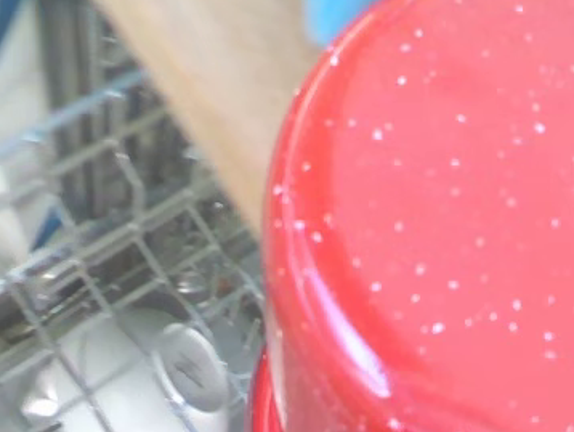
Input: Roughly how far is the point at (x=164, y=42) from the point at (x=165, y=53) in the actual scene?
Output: 0.1 inches
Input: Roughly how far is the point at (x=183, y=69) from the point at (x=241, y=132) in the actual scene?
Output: 0.8 inches
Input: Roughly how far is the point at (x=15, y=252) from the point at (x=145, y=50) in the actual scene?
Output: 20.0 inches
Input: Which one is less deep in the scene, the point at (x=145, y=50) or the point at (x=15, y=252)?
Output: the point at (x=145, y=50)
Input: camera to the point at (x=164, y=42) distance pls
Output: 9.3 inches
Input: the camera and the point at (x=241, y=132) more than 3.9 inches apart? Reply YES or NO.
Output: YES
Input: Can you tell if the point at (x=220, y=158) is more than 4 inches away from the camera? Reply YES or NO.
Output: YES
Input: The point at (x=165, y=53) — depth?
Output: 9.3 inches
